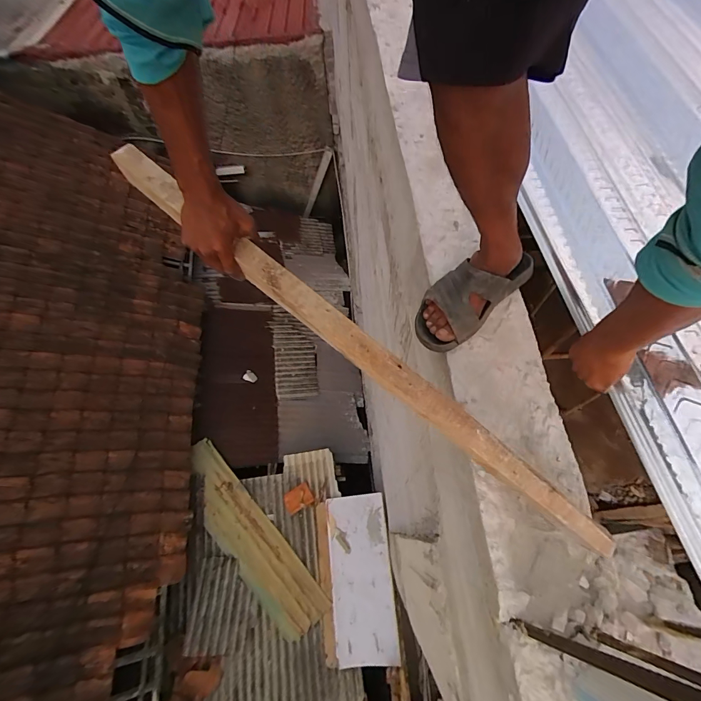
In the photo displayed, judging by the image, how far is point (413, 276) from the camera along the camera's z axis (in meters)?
0.829

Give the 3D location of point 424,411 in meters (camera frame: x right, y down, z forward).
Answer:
(0.100, 0.080, 0.487)

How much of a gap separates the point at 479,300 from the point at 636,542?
42.0 cm

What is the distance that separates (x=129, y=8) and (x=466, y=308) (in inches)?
21.24

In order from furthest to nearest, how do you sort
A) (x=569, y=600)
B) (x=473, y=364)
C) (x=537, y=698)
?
(x=473, y=364) > (x=569, y=600) > (x=537, y=698)

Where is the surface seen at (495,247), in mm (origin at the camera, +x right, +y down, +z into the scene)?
(235, -164, 582)

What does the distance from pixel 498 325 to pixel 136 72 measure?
608 millimetres

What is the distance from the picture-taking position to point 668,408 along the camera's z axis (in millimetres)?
540

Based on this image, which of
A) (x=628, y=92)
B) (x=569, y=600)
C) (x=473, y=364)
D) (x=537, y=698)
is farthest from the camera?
(x=628, y=92)

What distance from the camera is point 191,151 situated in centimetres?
47.2

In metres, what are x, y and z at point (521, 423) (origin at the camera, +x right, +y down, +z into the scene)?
(0.275, 0.117, 0.578)

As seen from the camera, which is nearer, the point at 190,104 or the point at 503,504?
the point at 190,104

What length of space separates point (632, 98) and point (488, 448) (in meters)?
0.995

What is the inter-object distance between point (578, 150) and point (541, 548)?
76.9cm

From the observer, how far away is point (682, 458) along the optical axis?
1.683 feet

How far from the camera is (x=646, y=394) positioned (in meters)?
0.562

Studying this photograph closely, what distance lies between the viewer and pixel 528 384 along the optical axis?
1.985 ft

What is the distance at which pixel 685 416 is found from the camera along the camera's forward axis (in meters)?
0.524

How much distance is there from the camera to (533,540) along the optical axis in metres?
0.518

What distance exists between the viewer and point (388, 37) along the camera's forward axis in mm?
1114

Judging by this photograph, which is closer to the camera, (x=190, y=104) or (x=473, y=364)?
(x=190, y=104)

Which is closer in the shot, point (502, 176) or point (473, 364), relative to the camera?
point (502, 176)

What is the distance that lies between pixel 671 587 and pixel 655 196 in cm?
66.3
